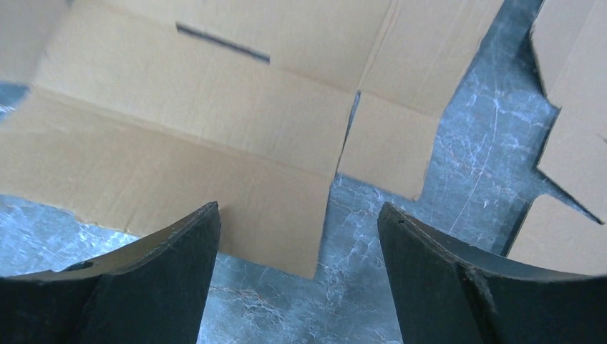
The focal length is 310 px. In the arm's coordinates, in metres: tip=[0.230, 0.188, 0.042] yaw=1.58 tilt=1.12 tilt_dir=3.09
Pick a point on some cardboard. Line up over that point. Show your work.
Cardboard: pixel (561, 240)
Where the gripper would land: (291, 215)
Error right in the image ≈ 0.167 m
Error up in the image ≈ -0.016 m
Image right, in the arm's axes = (cos(yaw), sin(yaw)) = (cos(1.58), sin(1.58)) = (-0.009, 1.000)
Image up, in the arm's axes = (-sin(yaw), cos(yaw)) = (-1.000, -0.009)
Move = error right · image right + error up · image up = 0.167 · (-0.009, 1.000) + (-0.016) · (-1.000, -0.009) = (0.014, 0.167) m
Target = tip + move = (0.230, 0.188) + (0.014, 0.167) = (0.244, 0.355) m
Distance to move = √(0.014² + 0.167²) = 0.168 m
Lined up already (within 0.02 m)? 0.168 ≥ 0.02, so no
